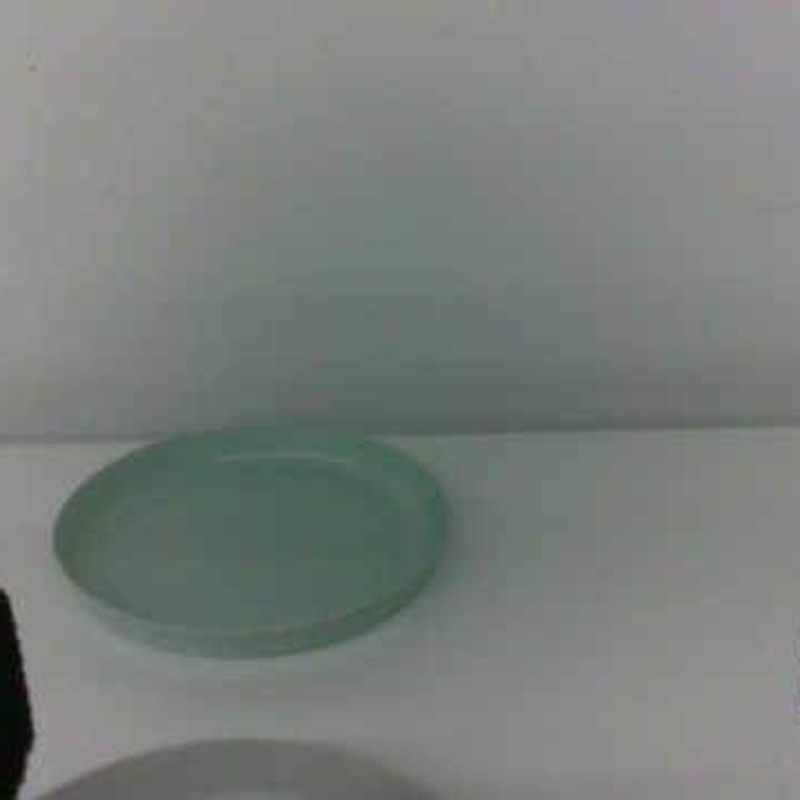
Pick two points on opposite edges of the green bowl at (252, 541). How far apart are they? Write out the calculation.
Actual span ≈ 18.6 cm
Opposite edges: (56, 542), (443, 542)
Span in pixels = 443 - 56 = 387 px
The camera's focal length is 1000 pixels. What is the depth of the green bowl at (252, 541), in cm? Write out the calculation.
Distance = focal length × actual span / span in pixels = 1000 × 18.6 / 387 = 48.1 cm
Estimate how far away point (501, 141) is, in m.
0.601
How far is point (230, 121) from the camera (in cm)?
59.1
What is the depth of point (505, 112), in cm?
59.4
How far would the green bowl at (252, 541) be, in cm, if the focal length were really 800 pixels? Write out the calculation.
Distance = focal length × actual span / span in pixels = 800 × 18.6 / 387 = 38.4 cm
